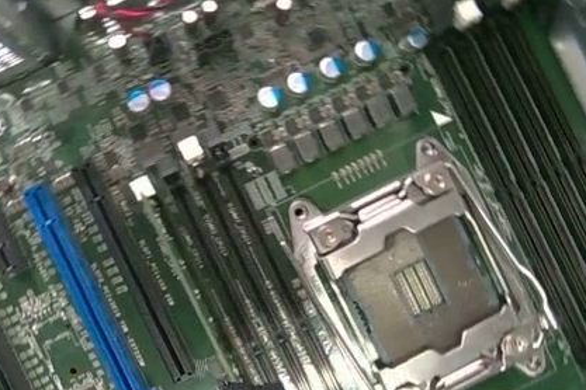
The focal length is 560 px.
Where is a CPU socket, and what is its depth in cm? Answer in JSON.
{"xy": [416, 281], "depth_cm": 21.6}
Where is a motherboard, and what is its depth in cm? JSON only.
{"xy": [322, 180], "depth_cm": 21.7}
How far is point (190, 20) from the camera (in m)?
0.20
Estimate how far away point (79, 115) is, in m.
0.22
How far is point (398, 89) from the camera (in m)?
0.21
